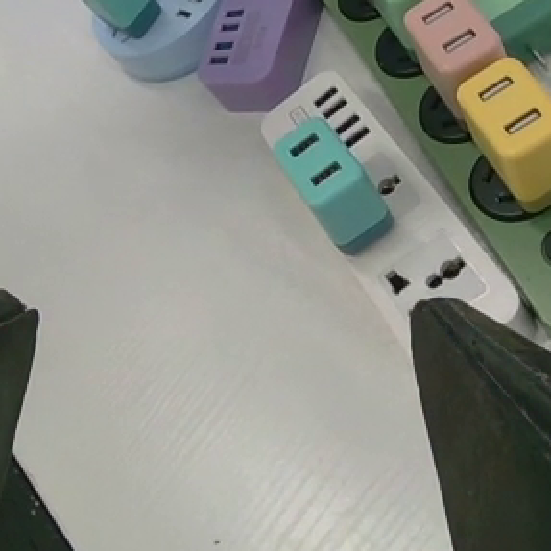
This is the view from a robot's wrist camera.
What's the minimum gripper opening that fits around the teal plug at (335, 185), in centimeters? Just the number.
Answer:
2.5
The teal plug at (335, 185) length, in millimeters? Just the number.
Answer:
57
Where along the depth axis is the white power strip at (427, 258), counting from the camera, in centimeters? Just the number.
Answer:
30.6
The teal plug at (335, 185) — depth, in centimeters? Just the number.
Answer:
28.7
